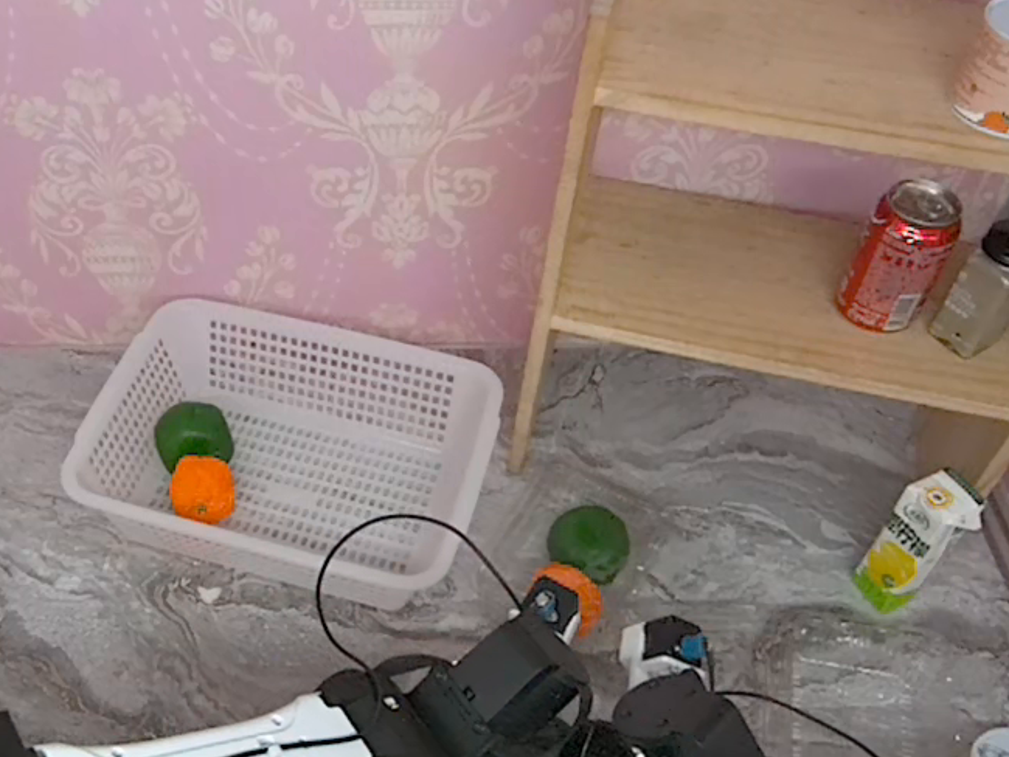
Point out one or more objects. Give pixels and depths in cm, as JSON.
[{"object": "lemon drink carton", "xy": [899, 554], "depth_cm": 97.4}]
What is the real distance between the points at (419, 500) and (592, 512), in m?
0.164
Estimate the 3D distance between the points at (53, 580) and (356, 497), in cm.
29.2
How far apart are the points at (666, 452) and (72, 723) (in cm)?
62.5
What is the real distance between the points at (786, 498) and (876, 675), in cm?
19.5
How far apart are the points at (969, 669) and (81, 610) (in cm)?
77.7
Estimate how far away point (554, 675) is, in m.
0.645
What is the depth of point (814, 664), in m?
0.997
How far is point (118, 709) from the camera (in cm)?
97.4
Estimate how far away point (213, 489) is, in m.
1.048
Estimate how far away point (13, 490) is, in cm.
111.8
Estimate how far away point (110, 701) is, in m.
0.975
